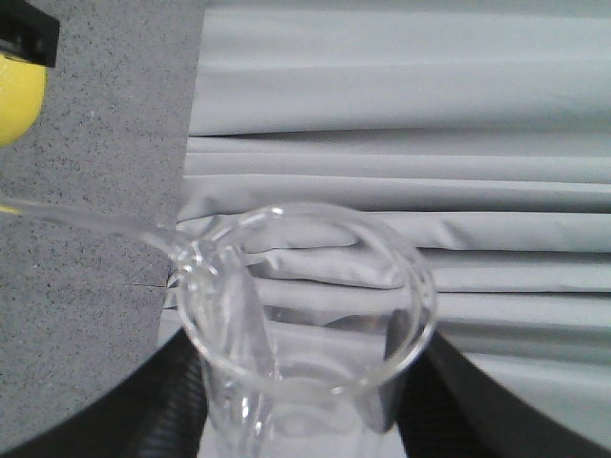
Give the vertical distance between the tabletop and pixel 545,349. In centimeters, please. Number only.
45.7

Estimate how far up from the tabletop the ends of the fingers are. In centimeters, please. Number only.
26.3

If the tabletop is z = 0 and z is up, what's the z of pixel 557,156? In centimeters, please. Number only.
46.6

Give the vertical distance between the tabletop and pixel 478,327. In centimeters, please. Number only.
38.2

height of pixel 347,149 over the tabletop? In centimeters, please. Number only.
21.5

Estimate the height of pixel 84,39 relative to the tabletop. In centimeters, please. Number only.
0.0

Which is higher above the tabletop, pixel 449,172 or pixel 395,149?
pixel 449,172

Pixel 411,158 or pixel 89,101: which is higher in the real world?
pixel 411,158

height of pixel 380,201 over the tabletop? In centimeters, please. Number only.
26.4

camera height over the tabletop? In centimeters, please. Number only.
28.2

